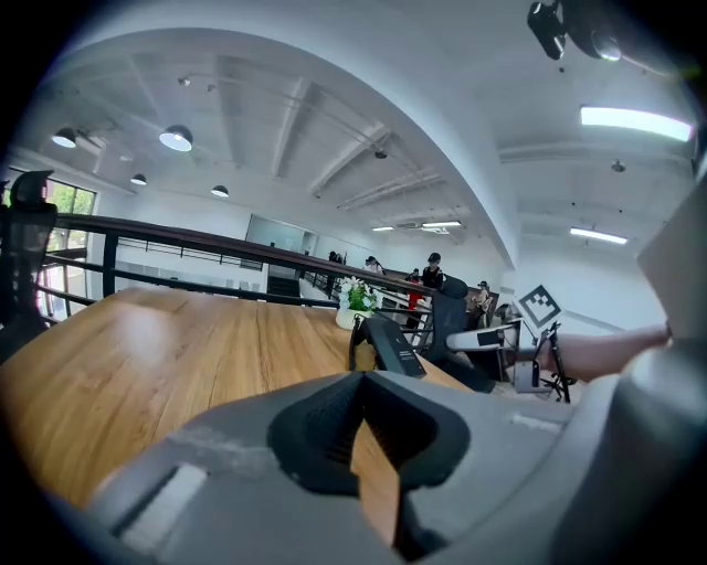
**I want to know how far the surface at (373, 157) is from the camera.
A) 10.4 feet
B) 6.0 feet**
A)

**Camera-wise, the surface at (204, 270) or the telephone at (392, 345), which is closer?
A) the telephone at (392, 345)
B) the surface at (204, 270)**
A)

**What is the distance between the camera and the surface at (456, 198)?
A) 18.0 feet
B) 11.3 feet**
B)

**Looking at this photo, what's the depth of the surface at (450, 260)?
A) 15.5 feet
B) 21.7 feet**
A)

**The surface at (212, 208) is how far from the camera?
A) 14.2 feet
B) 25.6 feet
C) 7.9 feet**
A)

